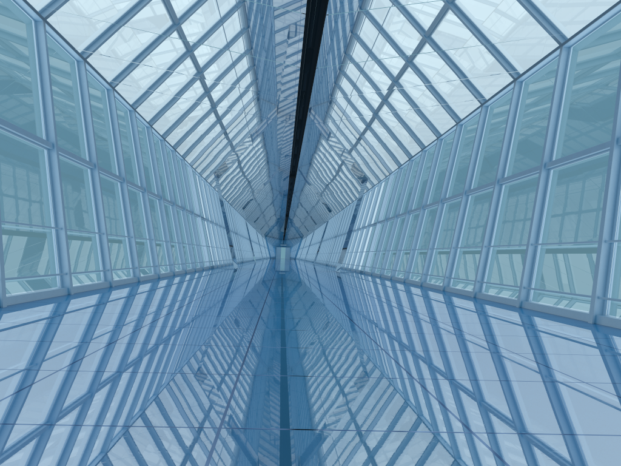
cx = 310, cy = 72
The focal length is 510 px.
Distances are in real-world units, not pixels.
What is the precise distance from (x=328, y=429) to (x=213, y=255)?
22893mm

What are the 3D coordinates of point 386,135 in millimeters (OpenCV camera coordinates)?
(2214, 1837, 15056)

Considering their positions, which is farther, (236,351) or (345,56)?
(345,56)

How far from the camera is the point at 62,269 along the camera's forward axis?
307 inches

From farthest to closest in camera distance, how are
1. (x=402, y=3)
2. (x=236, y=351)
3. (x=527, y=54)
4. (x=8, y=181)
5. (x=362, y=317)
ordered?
(x=8, y=181)
(x=527, y=54)
(x=402, y=3)
(x=362, y=317)
(x=236, y=351)

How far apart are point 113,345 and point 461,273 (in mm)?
25474

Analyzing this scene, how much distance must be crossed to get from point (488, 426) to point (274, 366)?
145 centimetres

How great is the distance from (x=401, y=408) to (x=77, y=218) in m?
27.3

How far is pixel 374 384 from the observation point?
279 centimetres

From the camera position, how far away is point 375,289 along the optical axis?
1151 cm

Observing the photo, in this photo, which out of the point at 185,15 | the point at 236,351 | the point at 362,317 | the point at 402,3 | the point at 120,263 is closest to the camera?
the point at 236,351

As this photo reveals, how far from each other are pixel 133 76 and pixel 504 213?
25.0 meters

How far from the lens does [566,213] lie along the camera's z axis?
1286 inches

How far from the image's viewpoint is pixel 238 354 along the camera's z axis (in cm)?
353

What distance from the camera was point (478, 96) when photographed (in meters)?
12.3

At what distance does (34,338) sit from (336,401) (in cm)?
266

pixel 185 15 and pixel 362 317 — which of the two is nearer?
pixel 362 317

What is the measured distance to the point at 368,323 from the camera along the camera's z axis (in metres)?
5.44

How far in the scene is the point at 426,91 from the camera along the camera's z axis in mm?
11029

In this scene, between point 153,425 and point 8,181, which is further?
point 8,181

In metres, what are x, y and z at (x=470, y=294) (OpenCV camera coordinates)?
(3.16, 4.36, 10.10)

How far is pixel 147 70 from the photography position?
35.1ft

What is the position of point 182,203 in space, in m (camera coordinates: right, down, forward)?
(-4.94, 5.03, 19.77)
